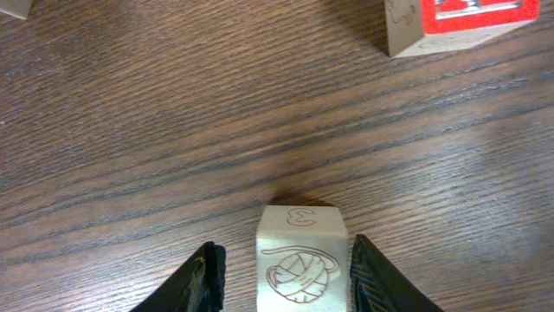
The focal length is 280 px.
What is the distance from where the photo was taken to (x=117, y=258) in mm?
130

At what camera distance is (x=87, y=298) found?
0.13 metres

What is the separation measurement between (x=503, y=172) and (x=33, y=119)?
0.670 ft

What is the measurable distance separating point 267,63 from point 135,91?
0.193 feet

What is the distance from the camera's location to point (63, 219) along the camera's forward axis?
0.13 metres

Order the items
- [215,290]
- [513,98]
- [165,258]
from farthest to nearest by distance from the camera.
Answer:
[165,258]
[513,98]
[215,290]

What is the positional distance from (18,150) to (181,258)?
0.09 metres

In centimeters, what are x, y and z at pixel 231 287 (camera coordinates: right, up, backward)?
(-2.1, -5.9, -12.7)

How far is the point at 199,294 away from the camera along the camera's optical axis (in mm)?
69

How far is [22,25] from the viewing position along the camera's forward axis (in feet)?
0.40

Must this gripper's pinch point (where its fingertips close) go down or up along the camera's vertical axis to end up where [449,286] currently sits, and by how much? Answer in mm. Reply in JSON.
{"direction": "down", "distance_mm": 22}

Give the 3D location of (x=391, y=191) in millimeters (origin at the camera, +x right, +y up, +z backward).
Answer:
(47, -15, -116)

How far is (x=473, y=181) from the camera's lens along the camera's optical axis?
112 mm

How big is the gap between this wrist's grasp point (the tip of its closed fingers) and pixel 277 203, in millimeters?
29

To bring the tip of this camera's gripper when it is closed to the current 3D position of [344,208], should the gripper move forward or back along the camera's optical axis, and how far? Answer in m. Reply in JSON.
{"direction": "forward", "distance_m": 0.023}

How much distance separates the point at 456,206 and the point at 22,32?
20.1 centimetres

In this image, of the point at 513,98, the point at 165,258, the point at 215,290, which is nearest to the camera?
the point at 215,290

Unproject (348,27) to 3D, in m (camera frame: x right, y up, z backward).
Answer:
(0.028, 0.051, -0.110)

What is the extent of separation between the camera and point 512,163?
0.11 meters

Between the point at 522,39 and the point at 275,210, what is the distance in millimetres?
113

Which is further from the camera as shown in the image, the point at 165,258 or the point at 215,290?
the point at 165,258

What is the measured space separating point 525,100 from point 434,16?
0.06 metres

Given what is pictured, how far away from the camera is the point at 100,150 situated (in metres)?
0.13

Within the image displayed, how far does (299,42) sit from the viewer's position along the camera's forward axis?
11.2cm

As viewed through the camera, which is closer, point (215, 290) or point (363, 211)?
point (215, 290)

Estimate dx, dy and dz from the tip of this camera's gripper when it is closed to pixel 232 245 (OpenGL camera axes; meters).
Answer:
(-0.019, -0.006, -0.029)

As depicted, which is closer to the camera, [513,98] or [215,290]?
[215,290]
